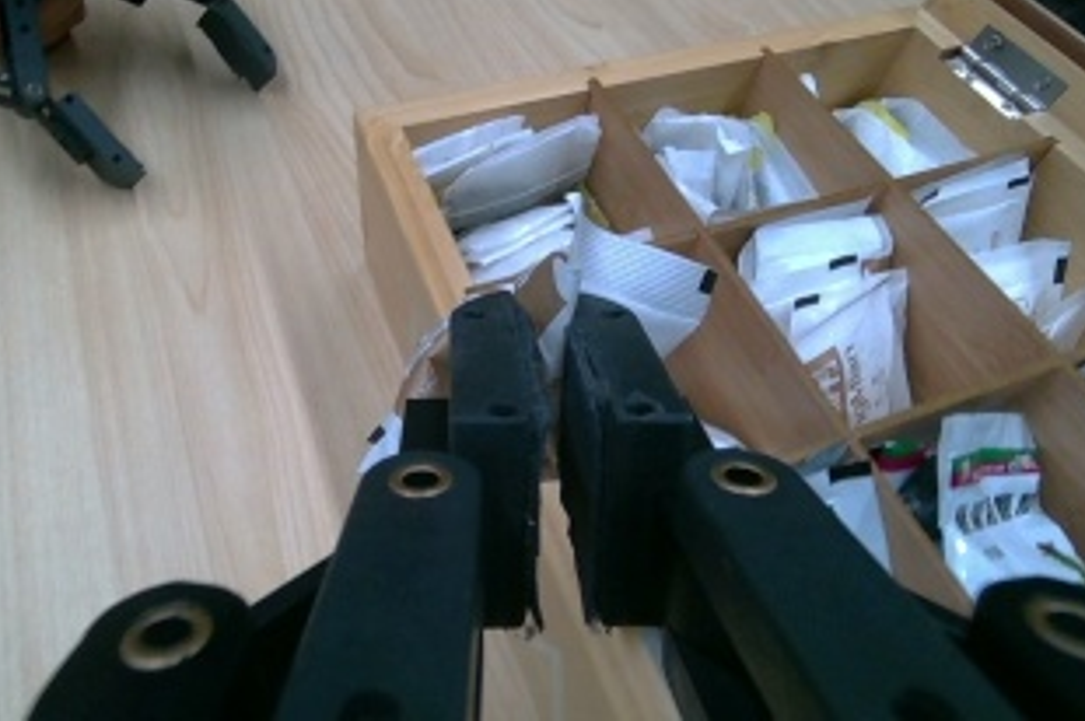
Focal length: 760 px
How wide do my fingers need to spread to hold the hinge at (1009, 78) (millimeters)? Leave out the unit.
19
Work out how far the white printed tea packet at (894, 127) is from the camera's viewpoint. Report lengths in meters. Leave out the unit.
0.291
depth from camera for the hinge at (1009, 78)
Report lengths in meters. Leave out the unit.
0.271
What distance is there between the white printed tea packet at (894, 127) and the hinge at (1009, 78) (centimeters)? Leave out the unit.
3.9
